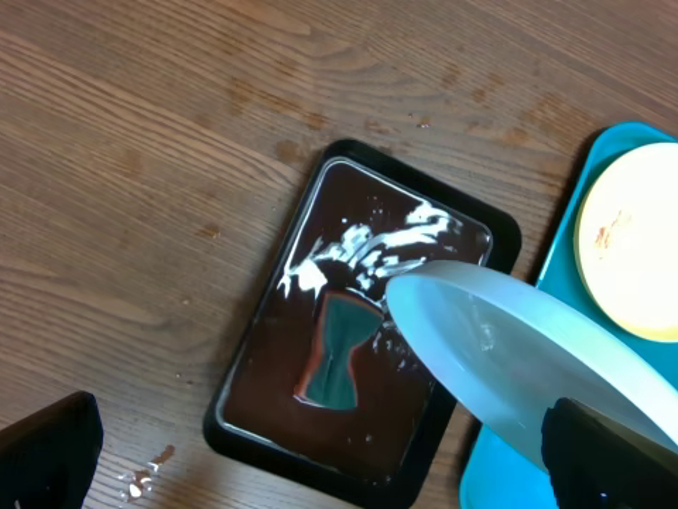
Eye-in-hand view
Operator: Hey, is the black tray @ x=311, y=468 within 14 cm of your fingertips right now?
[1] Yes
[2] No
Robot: [2] No
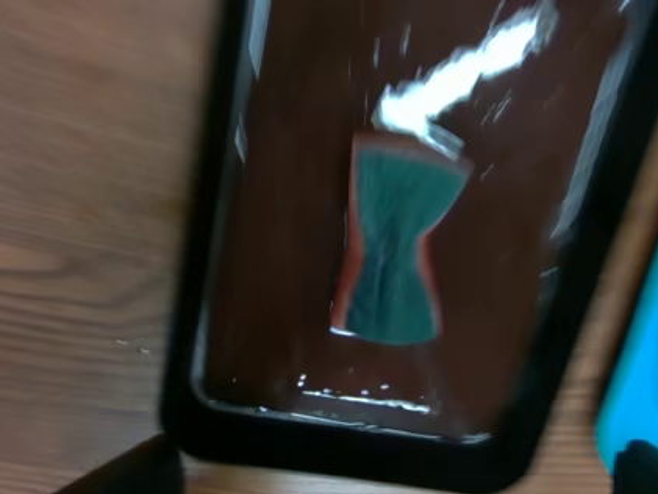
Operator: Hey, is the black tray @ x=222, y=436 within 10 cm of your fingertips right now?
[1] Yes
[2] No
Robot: [2] No
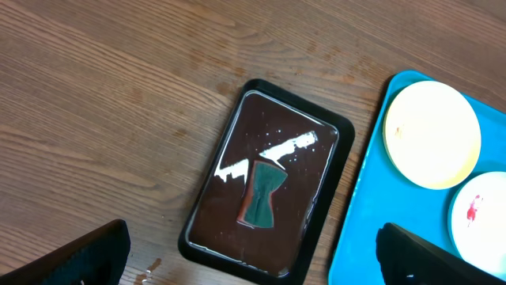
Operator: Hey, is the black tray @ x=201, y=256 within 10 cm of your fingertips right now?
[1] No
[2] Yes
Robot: [1] No
